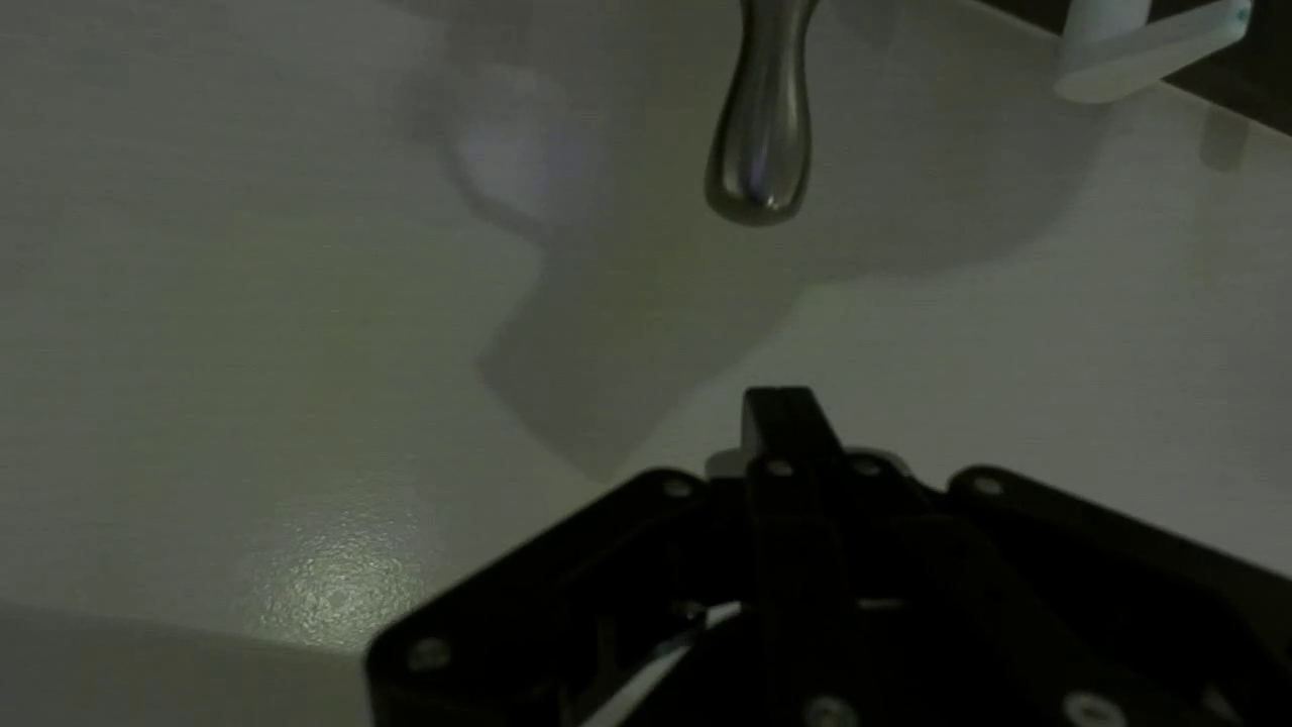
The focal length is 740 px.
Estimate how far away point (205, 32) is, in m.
0.288
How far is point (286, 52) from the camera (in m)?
0.294
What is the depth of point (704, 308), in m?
0.347
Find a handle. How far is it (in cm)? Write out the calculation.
Location: (760, 160)
Endpoints: (726, 103), (808, 116)
Span in pixels = sqrt((808 - 726)^2 + (116 - 103)^2) = 83 px
Physical span: about 2.1 cm
Depth = focal length * physical span / span in pixels = 740 * 2.1 / 83 = 18.7 cm
